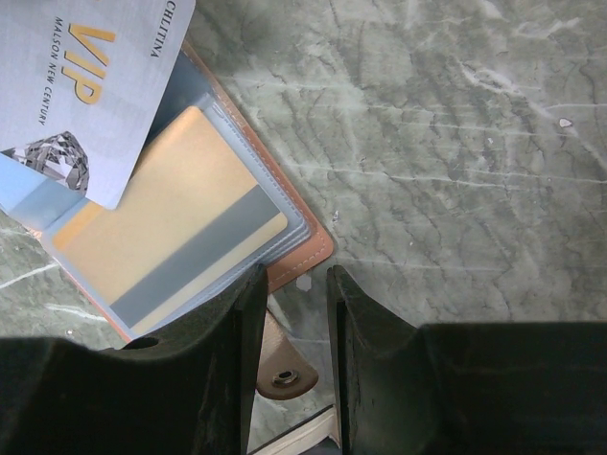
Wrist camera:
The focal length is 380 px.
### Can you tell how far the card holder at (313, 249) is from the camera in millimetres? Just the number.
147

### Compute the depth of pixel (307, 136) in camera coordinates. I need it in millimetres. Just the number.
138

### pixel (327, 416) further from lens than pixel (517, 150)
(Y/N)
Y.

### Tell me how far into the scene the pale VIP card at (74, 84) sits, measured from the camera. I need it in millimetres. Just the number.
118

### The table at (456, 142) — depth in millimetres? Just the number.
132

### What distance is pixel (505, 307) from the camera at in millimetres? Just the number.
147

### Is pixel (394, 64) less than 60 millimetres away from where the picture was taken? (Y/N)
N.

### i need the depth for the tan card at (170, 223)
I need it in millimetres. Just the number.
143

